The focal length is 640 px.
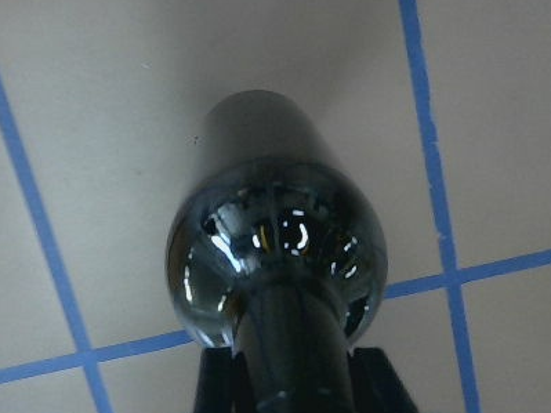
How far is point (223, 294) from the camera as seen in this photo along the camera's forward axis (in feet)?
0.61

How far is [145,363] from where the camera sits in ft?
1.39

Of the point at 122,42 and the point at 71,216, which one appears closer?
the point at 122,42

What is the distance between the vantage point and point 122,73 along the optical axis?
0.36m

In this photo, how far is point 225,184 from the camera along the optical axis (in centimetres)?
20.1

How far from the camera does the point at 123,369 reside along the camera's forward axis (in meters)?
0.42

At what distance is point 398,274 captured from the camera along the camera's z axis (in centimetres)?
41.6

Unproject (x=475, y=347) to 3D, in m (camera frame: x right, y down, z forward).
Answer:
(0.131, 0.092, 0.436)

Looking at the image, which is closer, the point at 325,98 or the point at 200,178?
the point at 200,178

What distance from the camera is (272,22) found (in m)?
0.36

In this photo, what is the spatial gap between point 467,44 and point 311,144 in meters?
0.18

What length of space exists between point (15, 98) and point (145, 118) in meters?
0.08

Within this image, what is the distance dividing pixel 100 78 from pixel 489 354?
0.31 m

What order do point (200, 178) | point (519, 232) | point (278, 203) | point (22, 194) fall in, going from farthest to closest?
point (519, 232), point (22, 194), point (200, 178), point (278, 203)

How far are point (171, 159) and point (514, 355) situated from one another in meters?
0.26

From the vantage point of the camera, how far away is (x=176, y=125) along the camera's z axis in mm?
375

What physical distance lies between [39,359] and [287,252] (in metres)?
0.29

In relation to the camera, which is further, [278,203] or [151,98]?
[151,98]

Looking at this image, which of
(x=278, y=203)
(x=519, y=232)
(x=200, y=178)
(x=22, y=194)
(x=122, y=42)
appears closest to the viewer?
(x=278, y=203)

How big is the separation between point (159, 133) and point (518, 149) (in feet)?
0.71

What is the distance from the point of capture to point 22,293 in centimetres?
40.3

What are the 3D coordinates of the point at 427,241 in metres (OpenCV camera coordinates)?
(0.095, 0.021, 0.410)

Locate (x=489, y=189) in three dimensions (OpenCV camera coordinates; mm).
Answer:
(131, -11, 401)
